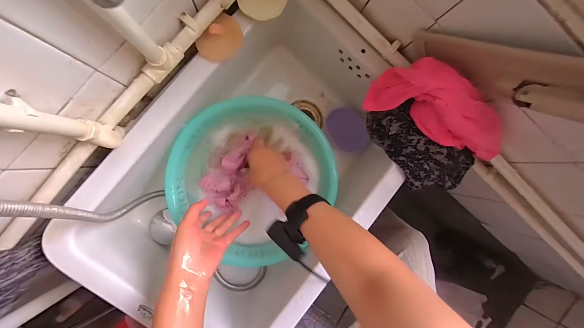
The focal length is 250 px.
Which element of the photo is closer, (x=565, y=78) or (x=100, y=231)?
(x=565, y=78)

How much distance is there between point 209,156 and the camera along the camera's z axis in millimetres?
544

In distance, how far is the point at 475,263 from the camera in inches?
36.30

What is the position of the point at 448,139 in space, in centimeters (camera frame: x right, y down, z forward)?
(24.8, -3.8, 39.9)

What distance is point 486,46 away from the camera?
1.070 feet

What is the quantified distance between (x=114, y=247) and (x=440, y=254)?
1132 mm

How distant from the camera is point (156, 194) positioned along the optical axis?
52.7cm

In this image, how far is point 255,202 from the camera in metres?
0.524

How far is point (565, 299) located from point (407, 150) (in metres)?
0.729

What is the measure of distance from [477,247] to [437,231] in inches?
6.28

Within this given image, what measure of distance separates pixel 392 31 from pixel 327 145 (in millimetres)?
224

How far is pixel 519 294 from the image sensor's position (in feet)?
2.660

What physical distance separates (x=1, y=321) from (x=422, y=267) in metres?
0.773

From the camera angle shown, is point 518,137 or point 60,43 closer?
point 60,43

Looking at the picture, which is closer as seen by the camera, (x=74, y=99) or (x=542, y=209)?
(x=74, y=99)

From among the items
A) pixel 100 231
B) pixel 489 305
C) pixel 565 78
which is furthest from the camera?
pixel 489 305

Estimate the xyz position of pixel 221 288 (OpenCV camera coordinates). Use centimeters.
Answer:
(-15.1, 26.6, 54.1)

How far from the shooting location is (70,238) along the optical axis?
370 millimetres

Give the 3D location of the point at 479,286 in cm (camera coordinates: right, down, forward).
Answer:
(67.5, 44.1, 90.7)

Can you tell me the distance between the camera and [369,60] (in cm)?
44.4

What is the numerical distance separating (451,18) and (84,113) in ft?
1.754

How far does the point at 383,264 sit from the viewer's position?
267 millimetres

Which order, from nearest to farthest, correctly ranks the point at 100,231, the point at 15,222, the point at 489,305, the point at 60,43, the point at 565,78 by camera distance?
the point at 60,43 → the point at 565,78 → the point at 15,222 → the point at 100,231 → the point at 489,305
